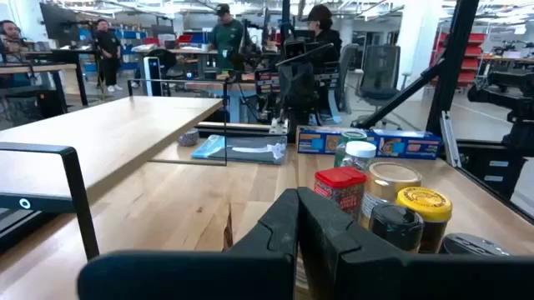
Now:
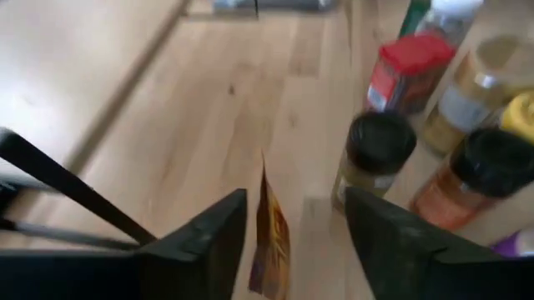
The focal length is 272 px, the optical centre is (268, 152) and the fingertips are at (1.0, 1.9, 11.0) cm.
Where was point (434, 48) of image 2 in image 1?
[352, 174]
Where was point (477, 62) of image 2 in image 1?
[374, 172]
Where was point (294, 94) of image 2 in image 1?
[253, 212]
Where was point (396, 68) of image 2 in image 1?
[328, 184]
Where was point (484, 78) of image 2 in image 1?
[380, 181]
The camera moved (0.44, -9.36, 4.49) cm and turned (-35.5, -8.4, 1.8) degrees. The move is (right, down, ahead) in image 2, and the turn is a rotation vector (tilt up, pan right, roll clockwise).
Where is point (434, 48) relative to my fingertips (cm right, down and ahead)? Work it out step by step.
Match in image 1: (352, 174)
Lens distortion: small
With the camera's turn undone = (352, 174) rotated by (35.5, 8.4, -1.8) degrees = (416, -20)
Parallax in y = -20 - 48 = -68 px
Pixels from centre = -20 - 152 = -172 px
Depth = (focal length * move down - pixels from centre * move ahead) / parallax = (272 * (-9.36) - (-172) * 4.49) / (-68) = (-2545.92 - (-772.28)) / (-68) = -1773.64 / (-68) = 26.1 cm
Right of the camera: about 16.1 cm
Down from the camera: about -10.1 cm
Offset = (right, down, depth) - fingertips = (16.1, -10.1, 26.1) - (1.0, 1.9, 11.0) = (15.1, -12.0, 15.1) cm
If I closed now, would that point be between the fingertips? no
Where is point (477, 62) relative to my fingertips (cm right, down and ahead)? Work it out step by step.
Match in image 1: (374, 172)
Lens distortion: small
With the camera's turn undone = (374, 172) rotated by (35.5, 8.4, -1.8) degrees = (447, -25)
Parallax in y = -25 - 62 = -87 px
Pixels from centre = -25 - 152 = -177 px
Depth = (focal length * move down - pixels from centre * move ahead) / parallax = (272 * (-9.36) - (-177) * 4.49) / (-87) = (-2545.92 - (-794.73)) / (-87) = -1751.19 / (-87) = 20.1 cm
Right of the camera: about 15.7 cm
Down from the camera: about -6.8 cm
Offset = (right, down, depth) - fingertips = (15.7, -6.8, 20.1) - (1.0, 1.9, 11.0) = (14.7, -8.7, 9.1) cm
If I closed now, would that point be between the fingertips? no
